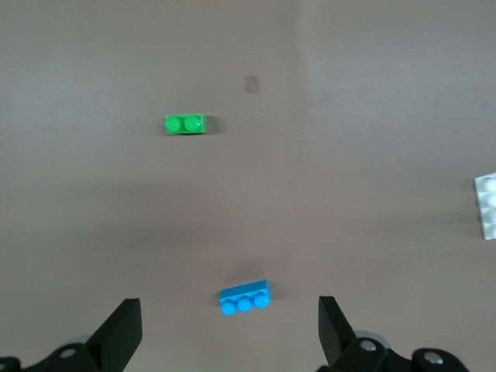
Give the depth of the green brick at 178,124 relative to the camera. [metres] 0.503 metres
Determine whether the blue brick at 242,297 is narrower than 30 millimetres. no
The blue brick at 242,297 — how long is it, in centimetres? 9.5 centimetres
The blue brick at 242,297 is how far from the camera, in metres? 0.568 metres
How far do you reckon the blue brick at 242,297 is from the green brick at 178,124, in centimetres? 33.8 centimetres
